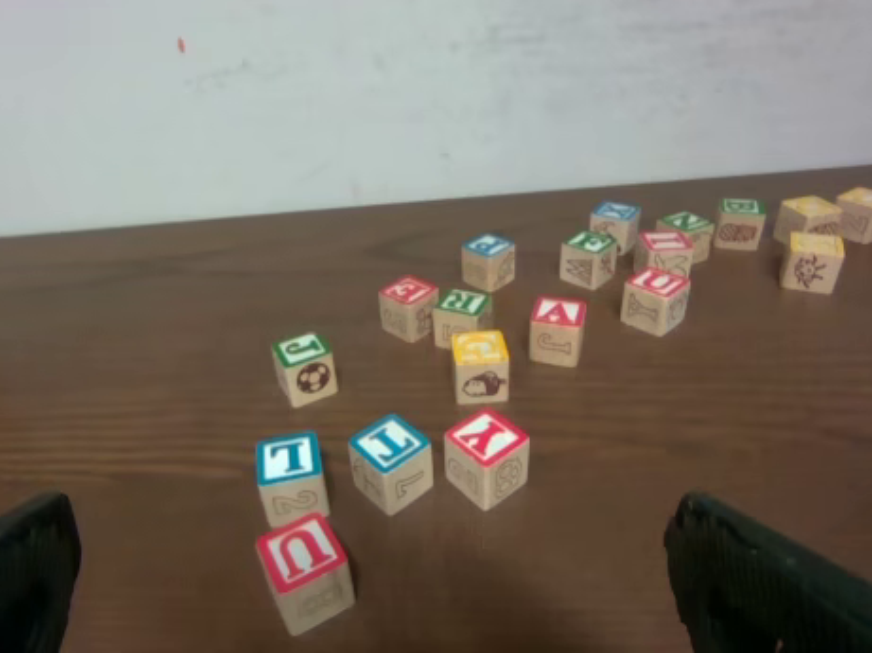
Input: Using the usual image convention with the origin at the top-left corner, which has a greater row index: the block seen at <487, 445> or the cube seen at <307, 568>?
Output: the cube
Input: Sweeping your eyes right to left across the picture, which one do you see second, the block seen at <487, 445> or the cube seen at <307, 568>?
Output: the cube
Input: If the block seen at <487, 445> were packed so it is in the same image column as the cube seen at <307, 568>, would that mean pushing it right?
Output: no
